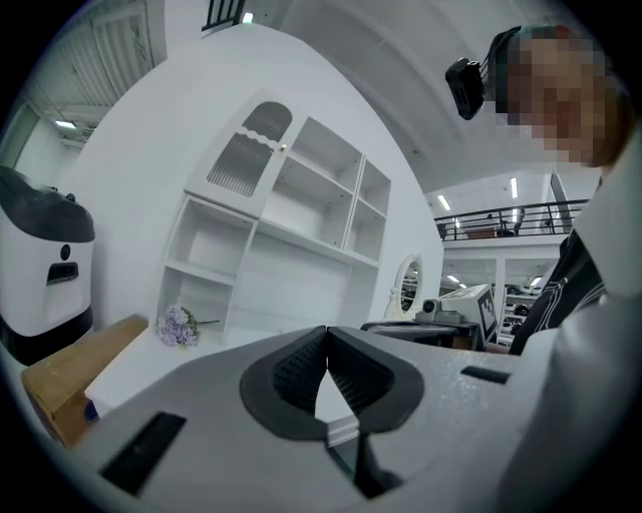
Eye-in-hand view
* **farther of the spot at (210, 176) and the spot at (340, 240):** the spot at (340, 240)
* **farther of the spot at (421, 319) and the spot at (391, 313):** the spot at (391, 313)
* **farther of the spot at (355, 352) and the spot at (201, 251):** the spot at (201, 251)
